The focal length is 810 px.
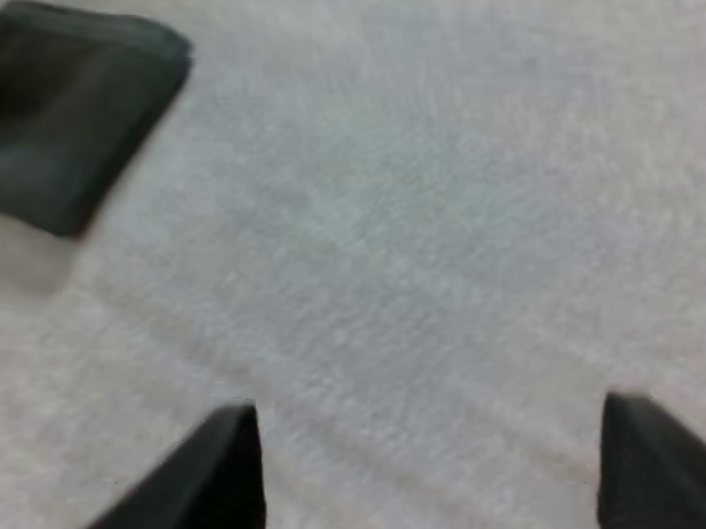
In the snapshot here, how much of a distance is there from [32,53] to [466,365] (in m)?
0.37

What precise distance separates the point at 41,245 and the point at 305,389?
214mm

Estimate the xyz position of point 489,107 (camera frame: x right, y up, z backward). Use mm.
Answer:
(76, 88, -450)

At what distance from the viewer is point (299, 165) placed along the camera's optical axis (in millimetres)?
478

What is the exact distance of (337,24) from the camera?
52.2cm

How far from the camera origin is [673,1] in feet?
1.44

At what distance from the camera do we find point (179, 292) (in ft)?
1.52

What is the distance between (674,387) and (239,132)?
0.29 meters

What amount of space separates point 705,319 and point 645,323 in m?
0.03

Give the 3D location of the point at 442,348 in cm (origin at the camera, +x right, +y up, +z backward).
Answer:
(4.4, -4.1, -39.3)

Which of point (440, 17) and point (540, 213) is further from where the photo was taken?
point (440, 17)

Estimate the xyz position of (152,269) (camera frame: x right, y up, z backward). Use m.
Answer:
(-0.116, -0.003, -0.477)

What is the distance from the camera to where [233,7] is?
22.14 inches

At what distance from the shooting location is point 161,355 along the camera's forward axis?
447mm

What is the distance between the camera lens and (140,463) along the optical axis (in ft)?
1.38

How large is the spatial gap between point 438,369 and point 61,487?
207mm

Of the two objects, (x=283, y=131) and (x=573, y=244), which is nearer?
(x=573, y=244)

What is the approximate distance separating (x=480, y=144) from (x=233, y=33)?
205 mm

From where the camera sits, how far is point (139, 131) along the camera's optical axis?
521mm

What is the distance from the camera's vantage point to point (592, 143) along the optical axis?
0.42 meters

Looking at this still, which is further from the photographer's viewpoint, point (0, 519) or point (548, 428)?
point (0, 519)
